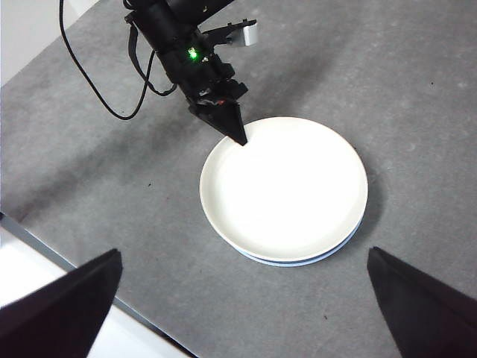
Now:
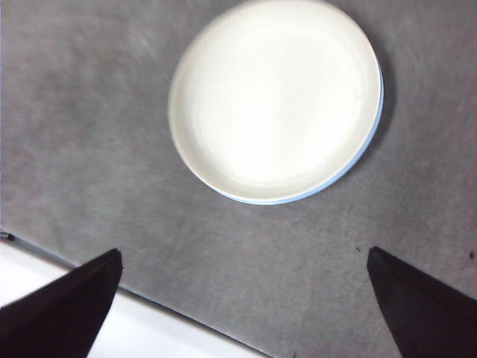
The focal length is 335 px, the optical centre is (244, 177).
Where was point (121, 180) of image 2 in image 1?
[150, 218]
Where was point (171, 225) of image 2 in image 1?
[182, 264]
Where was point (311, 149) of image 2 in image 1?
[306, 234]
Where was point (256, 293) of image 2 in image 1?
[240, 334]
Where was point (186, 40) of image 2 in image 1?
hidden
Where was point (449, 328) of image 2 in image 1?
on the gripper
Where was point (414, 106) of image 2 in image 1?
[383, 224]
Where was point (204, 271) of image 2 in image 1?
[201, 308]
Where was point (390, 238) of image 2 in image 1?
[350, 314]
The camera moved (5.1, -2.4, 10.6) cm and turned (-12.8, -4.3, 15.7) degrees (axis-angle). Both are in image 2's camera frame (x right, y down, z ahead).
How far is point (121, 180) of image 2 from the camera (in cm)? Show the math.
In image 1: (150, 218)
Lens distortion: small
With the camera's turn undone = (150, 218) rotated by (12.8, 4.3, -15.7) degrees = (181, 164)
Disparity in x = 181 − 121 = 60 px
Pixels from centre = 181 − 244 = -63 px
Depth = (focal length × move right − pixels from centre × move ahead) ÷ disparity = (335 × 5.1 − (-63) × 10.6) ÷ 60 = (1708.5 − (-667.8)) ÷ 60 = 2376.3 ÷ 60 = 39.6 cm
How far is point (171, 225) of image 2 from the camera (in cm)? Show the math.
In image 1: (182, 264)
Lens distortion: small
With the camera's turn undone = (182, 264) rotated by (12.8, 4.3, -15.7) degrees = (224, 197)
Disparity in x = 224 − 171 = 53 px
Pixels from centre = 224 − 244 = -20 px
Depth = (focal length × move right − pixels from centre × move ahead) ÷ disparity = (335 × 5.1 − (-20) × 10.6) ÷ 53 = (1708.5 − (-212)) ÷ 53 = 1920.5 ÷ 53 = 36.2 cm
